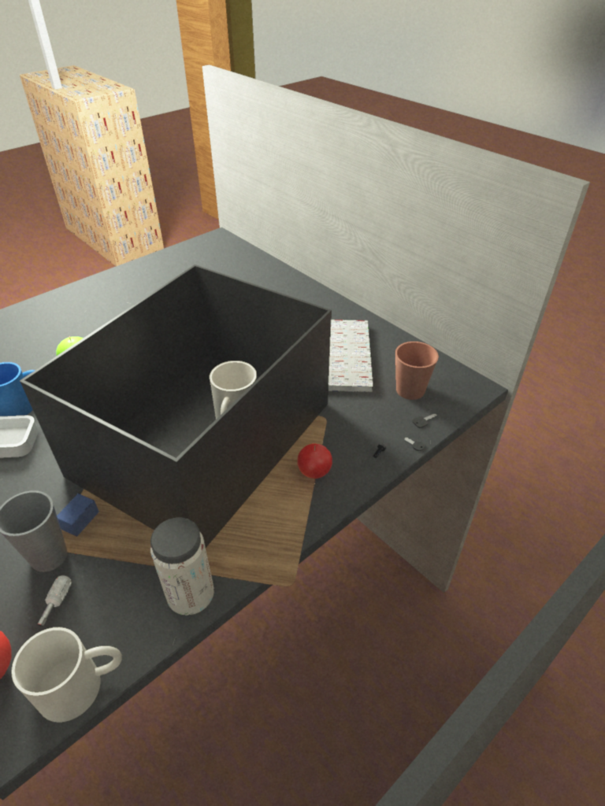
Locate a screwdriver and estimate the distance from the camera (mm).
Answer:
(55, 597), 787 mm

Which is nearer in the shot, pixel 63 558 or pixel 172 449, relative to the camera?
pixel 63 558

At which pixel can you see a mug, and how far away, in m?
(54, 667), 0.733 m

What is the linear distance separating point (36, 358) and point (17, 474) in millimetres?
334

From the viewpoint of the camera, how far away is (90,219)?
3079 millimetres

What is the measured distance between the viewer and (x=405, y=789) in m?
0.424

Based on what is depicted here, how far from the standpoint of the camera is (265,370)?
114.1 centimetres

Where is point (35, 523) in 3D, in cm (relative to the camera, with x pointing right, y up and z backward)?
(-40.0, -18.0, -84.1)

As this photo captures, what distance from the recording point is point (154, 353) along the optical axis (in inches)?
41.52

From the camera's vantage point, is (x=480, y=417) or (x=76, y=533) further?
(x=480, y=417)

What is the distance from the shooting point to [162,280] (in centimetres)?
145.1

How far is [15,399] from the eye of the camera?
1051mm

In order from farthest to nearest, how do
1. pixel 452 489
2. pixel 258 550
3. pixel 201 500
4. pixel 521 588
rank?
pixel 521 588
pixel 452 489
pixel 258 550
pixel 201 500

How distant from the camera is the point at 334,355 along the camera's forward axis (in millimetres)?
1196

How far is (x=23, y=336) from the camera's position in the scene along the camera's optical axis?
4.177ft

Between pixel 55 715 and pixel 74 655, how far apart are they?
76 mm

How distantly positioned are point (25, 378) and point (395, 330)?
30.89 inches

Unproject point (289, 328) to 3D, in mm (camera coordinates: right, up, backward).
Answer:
(-24, 137, -1031)

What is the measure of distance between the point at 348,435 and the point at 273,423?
18.6cm
